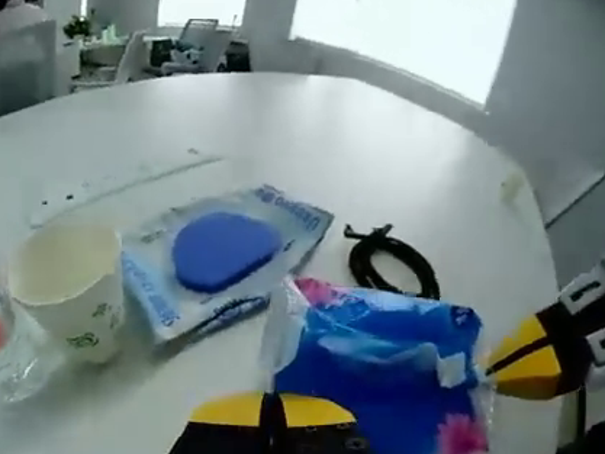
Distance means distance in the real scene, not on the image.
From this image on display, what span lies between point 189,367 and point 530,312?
0.376 metres

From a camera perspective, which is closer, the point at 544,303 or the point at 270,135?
the point at 544,303

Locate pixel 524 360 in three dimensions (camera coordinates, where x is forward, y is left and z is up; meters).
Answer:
(0.120, -0.120, -0.068)

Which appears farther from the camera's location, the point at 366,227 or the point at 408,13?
the point at 408,13

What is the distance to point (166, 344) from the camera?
0.631ft

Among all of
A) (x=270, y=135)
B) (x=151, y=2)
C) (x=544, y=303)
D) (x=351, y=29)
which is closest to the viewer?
(x=544, y=303)

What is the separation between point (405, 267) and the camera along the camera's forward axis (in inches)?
12.14

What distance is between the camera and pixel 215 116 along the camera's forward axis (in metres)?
0.549

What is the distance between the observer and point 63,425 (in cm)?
12.0

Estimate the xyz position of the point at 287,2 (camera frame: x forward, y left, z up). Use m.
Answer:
(2.319, 0.105, 2.126)

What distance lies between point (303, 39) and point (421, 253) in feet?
8.915

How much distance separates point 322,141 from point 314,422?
19.92 inches

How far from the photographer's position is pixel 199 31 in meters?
2.261

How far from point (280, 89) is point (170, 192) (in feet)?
1.975

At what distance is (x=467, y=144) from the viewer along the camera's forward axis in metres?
0.811

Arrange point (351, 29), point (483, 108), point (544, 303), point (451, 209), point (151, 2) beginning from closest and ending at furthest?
point (544, 303) → point (451, 209) → point (483, 108) → point (351, 29) → point (151, 2)

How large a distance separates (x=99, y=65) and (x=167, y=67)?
85.2 centimetres

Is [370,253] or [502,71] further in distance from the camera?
[502,71]

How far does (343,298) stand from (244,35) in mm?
3381

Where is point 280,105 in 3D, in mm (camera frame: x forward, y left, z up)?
(674, 48, 284)

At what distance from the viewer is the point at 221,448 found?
0.209 ft

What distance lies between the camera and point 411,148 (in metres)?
0.618

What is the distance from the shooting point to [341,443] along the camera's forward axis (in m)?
0.066
